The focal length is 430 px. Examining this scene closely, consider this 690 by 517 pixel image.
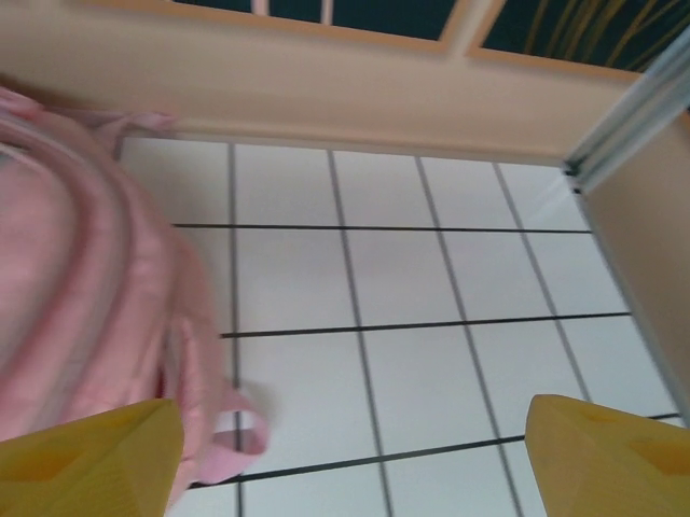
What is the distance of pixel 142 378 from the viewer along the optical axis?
225mm

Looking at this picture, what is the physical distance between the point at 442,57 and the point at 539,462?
0.403m

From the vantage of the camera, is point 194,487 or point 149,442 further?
point 194,487

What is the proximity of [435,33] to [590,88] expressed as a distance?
0.212m

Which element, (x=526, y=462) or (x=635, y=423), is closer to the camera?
(x=635, y=423)

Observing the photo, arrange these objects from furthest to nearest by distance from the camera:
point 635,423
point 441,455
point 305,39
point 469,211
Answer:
1. point 469,211
2. point 305,39
3. point 441,455
4. point 635,423

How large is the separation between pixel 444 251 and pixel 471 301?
0.055 meters

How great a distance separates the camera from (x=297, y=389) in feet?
1.043

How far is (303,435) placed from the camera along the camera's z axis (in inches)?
11.92

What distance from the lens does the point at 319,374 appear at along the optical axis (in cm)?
32.7

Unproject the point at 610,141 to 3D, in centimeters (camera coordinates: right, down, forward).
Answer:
(32.9, -15.1, 52.2)

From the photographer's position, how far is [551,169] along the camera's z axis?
1.713 ft

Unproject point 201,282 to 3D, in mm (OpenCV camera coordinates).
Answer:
(-101, 14, 298)

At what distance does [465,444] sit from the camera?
1.076 ft

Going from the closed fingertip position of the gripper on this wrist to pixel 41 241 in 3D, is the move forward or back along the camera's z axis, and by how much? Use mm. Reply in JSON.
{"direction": "forward", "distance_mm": 119}

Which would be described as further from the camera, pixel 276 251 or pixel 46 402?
pixel 276 251

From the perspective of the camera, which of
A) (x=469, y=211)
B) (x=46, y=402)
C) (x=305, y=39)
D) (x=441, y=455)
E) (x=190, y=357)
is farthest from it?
(x=469, y=211)

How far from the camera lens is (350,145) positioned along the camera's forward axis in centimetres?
45.7

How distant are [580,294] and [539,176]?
15.8cm

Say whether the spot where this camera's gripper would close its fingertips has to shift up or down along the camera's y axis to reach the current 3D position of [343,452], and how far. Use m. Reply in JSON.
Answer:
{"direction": "down", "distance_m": 0.101}

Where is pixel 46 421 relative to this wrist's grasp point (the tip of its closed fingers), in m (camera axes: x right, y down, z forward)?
(-0.143, 0.041, 0.107)

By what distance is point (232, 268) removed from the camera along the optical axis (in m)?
0.353

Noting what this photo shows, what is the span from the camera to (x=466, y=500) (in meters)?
0.308

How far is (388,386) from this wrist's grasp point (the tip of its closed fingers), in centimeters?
25.4

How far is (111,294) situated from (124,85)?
23.6cm

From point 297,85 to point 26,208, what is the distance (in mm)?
265

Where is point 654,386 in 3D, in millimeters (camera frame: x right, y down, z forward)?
(294, 117, 399)
